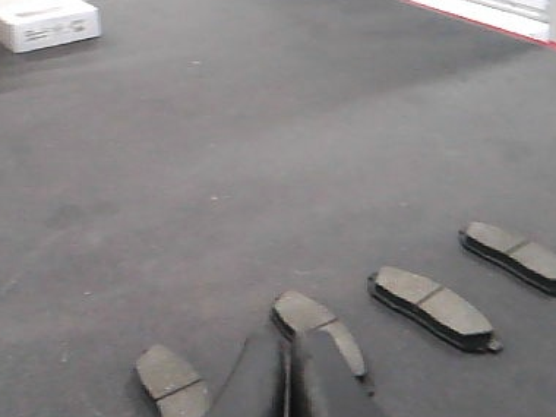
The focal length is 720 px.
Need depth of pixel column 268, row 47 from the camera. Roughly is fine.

112 cm

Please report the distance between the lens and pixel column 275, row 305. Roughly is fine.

53 cm

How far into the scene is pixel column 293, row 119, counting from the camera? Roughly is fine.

86 cm

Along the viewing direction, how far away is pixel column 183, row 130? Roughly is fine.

84 cm

